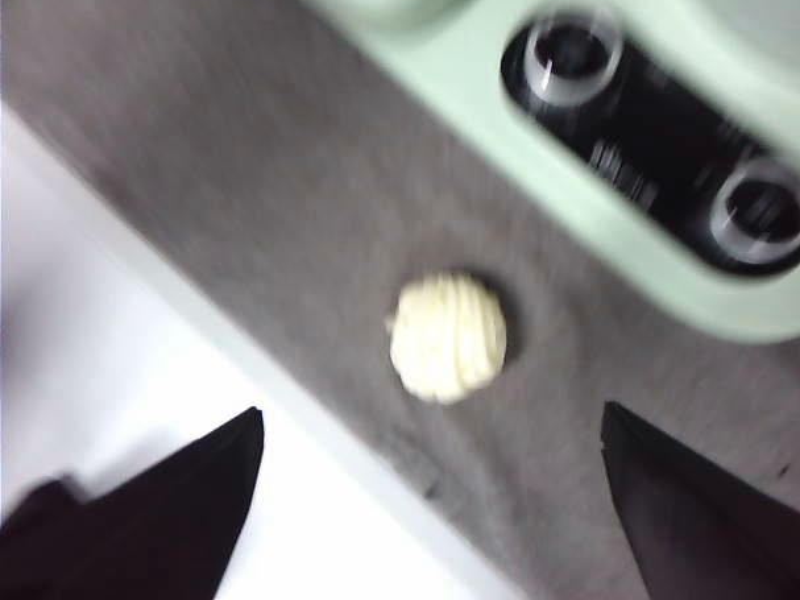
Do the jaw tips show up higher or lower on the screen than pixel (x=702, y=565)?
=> In the image, the jaw tips appear higher than pixel (x=702, y=565).
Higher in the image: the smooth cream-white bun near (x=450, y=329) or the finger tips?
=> In the image, the smooth cream-white bun near (x=450, y=329) appears higher than the finger tips.
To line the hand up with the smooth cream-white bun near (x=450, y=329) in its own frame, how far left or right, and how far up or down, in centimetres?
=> The gripper should go 0.7 cm right and 3.9 cm down.
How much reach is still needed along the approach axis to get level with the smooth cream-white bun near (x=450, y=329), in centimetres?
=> 12.7 cm or so.
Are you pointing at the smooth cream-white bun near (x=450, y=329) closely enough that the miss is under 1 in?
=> no
